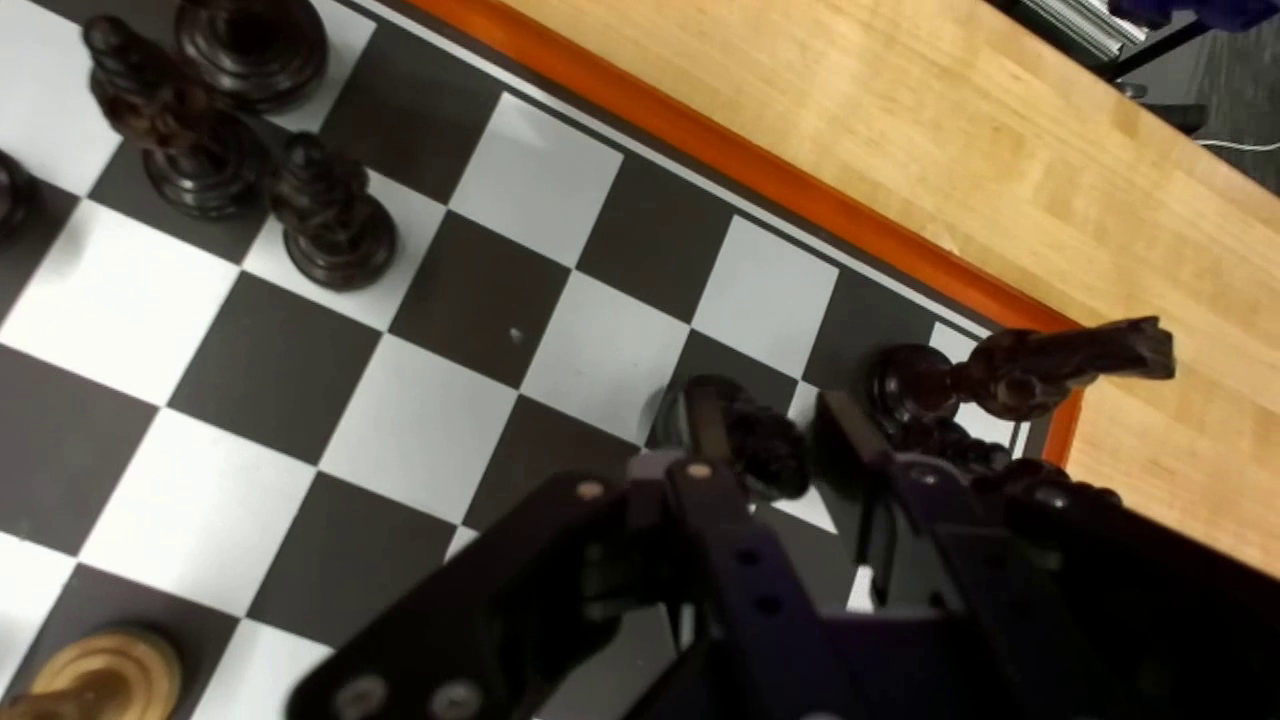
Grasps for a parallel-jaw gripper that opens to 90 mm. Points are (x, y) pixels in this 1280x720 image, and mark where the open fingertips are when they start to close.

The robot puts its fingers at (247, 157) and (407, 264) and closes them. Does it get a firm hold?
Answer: Yes

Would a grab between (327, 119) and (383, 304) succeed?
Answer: Yes

